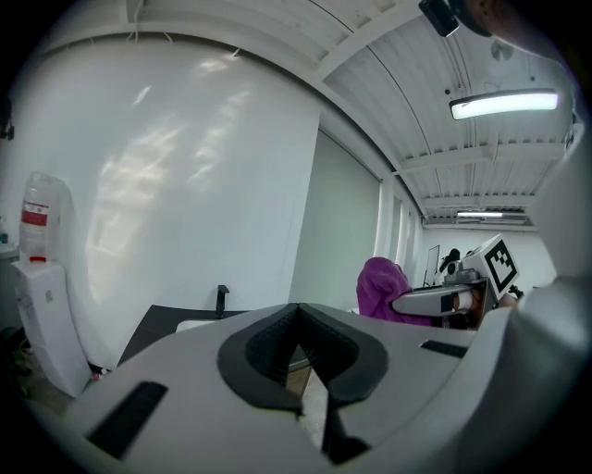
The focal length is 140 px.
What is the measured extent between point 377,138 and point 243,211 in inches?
77.32

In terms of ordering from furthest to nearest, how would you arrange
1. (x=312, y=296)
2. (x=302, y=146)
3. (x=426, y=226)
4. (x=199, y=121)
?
(x=426, y=226), (x=312, y=296), (x=302, y=146), (x=199, y=121)

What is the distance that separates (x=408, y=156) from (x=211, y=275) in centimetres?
324.5

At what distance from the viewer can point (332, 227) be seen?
1.572m

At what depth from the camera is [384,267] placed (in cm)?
17.3

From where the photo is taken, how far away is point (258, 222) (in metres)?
0.901

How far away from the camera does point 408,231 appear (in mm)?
2904

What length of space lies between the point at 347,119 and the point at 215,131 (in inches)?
62.46

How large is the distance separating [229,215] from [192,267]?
0.378m

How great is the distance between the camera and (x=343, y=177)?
167.8 centimetres

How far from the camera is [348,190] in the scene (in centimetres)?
173.4

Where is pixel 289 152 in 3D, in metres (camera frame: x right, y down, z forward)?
(-0.060, -0.662, 0.997)

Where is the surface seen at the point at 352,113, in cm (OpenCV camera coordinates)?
(65.2, -143.3, 124.3)

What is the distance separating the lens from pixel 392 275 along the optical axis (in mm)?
161

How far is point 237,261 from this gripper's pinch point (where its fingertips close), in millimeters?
823

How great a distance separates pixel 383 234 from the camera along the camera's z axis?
7.085 ft

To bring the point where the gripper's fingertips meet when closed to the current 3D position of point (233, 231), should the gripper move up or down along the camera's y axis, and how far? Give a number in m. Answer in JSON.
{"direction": "up", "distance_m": 0.082}

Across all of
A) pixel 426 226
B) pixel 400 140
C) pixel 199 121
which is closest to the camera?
pixel 199 121

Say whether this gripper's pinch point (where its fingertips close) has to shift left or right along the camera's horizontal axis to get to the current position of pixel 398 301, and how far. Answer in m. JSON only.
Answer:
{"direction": "right", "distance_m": 0.120}

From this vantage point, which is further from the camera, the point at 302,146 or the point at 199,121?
the point at 302,146

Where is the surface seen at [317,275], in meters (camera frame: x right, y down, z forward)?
(0.229, 0.422, 1.475)

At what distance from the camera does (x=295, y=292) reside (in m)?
1.325

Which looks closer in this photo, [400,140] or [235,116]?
[235,116]

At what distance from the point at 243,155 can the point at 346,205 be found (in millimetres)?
1342

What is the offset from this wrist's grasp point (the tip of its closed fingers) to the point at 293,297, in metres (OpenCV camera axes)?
(-0.037, 0.550, 1.202)

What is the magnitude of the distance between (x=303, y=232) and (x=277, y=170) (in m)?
0.626

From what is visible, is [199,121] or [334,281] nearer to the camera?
[199,121]
